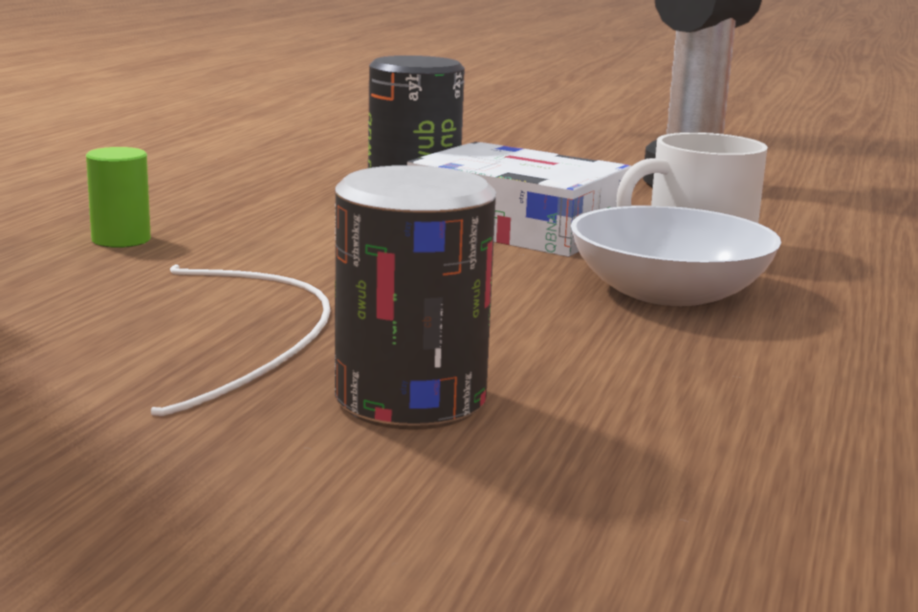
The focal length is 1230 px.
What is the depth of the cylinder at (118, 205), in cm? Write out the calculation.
Real size ≈ 6.7 cm
Edges: (116, 147), (120, 247)
Size in pixels = √((120 − 116)² + (247 − 147)²) = 100 px
Distance = focal length × real size / size in pixels = 1230 × 6.7 / 100 = 82.4 cm
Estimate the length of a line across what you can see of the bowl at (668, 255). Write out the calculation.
Real size ≈ 11.4 cm
Edges: (579, 252), (771, 260)
Size in pixels = √((771 − 579)² + (260 − 252)²) = 192 px
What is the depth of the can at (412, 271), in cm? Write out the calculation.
Real size ≈ 12.5 cm
Edges: (406, 429), (417, 165)
Size in pixels = √((417 − 406)² + (429 − 165)²) = 264 px
Distance = focal length × real size / size in pixels = 1230 × 12.5 / 264 = 58.2 cm
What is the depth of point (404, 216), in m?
0.53
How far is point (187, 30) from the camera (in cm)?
201.3
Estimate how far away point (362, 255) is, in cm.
54.6
